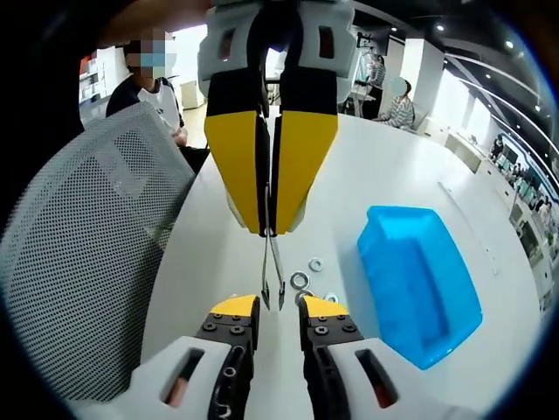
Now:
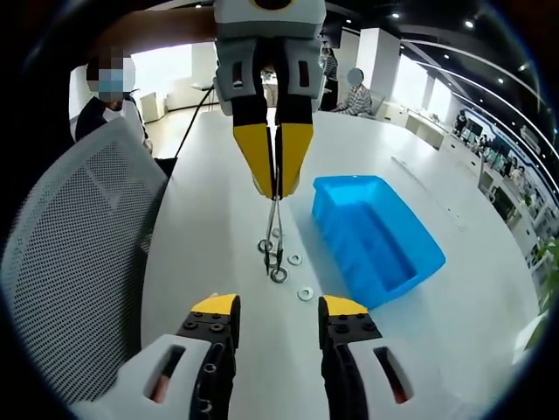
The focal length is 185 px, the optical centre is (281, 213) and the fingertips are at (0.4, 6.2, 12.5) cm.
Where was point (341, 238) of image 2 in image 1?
[387, 281]
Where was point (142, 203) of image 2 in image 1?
[163, 199]
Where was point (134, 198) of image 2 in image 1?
[154, 192]
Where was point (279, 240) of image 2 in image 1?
[316, 277]
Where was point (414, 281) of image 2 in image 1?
[455, 342]
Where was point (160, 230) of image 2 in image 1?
[178, 233]
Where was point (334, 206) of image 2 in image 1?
[385, 241]
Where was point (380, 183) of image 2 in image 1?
[434, 217]
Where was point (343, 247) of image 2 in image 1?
[387, 292]
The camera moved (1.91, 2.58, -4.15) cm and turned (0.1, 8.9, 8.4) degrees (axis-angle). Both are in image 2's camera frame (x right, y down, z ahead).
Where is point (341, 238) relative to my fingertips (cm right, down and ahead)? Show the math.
In image 1: (387, 281)
Lens distortion: too large to triangulate
Depth ≈ 18.6 cm
Right of the camera ≈ 6.4 cm
Down from the camera ≈ 2.6 cm
From the fingertips = (right, down, depth) − fingertips = (6.4, 2.6, 18.6) − (0.4, 6.2, 12.5) = (6.0, -3.6, 6.1) cm
Is that point where the fingertips would close? no
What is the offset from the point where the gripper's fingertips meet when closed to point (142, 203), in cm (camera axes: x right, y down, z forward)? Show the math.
In image 1: (163, 199)
Lens distortion: too large to triangulate
Depth ≈ 22.8 cm
Right of the camera ≈ -21.5 cm
Down from the camera ≈ -1.5 cm
From the fingertips = (right, down, depth) − fingertips = (-21.5, -1.5, 22.8) − (0.4, 6.2, 12.5) = (-21.9, -7.7, 10.3) cm
Is that point where the fingertips would close? no
